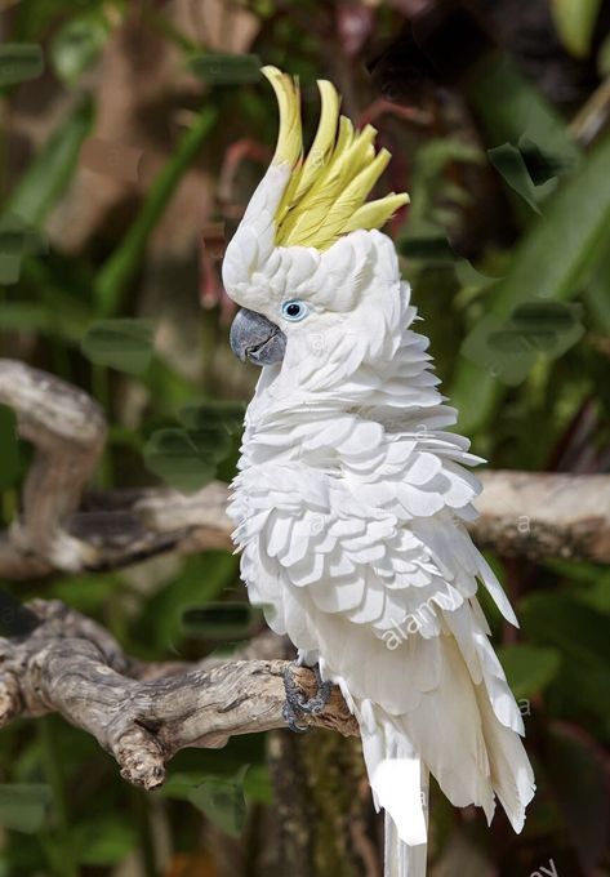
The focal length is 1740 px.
**Question:** Please report the distance between the lens and the cockatoo seen at column 365, row 486. (in centimetres)
**Answer:** 97

**Question:** Quick one: the spot at column 520, row 319 or the spot at column 265, row 200, which is farther out from the camera?
**Answer:** spot at column 520, row 319

**Question:** What's the range from the camera to the spot at column 463, row 735 in centimetres?
**Answer:** 98

**Question:** What's the depth of the spot at column 414, row 364 in this frame in centimetres?
**Answer:** 98

